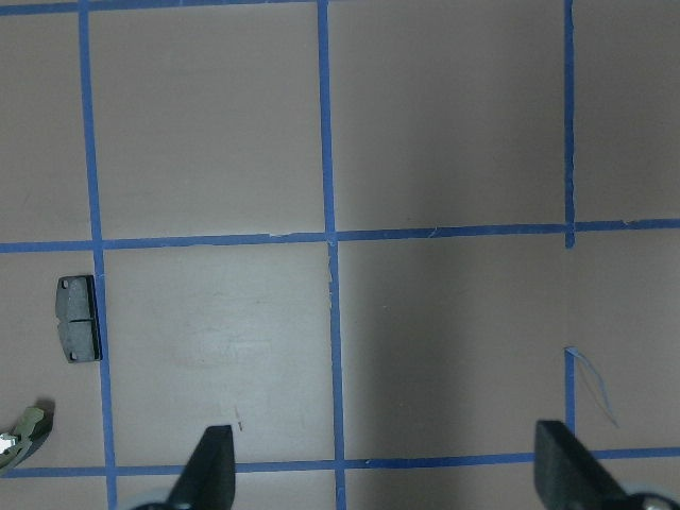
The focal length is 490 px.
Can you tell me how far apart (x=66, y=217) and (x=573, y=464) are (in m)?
0.518

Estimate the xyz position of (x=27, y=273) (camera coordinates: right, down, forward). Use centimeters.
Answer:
(-32.4, 1.7, 50.5)

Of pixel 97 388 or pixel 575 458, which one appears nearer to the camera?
pixel 575 458

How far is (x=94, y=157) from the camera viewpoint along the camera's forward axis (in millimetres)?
498

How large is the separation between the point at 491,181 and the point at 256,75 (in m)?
0.258

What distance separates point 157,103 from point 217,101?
0.196 feet

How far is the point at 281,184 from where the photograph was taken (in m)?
0.499

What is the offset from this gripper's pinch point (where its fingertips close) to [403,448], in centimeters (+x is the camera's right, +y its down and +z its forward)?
(5.0, 14.3, 35.3)

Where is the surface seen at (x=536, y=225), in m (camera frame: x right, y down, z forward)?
(0.196, -0.032, 0.500)

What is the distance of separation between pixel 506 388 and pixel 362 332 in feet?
0.523

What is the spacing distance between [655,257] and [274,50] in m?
0.438

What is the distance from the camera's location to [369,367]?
0.509 meters

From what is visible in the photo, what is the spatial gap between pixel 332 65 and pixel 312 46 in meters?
0.027

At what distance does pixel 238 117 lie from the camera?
1.624 feet

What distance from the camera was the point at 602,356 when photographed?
507 mm

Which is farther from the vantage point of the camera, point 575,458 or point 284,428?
point 284,428

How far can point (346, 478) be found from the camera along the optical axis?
51.6 cm

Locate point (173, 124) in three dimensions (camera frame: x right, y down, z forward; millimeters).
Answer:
(-170, -133, 496)

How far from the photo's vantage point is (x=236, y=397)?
512 mm

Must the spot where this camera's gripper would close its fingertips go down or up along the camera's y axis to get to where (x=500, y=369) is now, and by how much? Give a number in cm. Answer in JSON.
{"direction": "down", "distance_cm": 5.8}

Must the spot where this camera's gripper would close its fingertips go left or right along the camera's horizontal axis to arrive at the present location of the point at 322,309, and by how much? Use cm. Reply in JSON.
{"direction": "left", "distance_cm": 3.3}

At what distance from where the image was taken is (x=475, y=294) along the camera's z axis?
0.504m

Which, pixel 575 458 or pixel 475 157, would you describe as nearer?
pixel 575 458

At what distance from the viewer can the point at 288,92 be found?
1.619 feet

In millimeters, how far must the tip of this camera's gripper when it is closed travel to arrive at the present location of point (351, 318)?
346
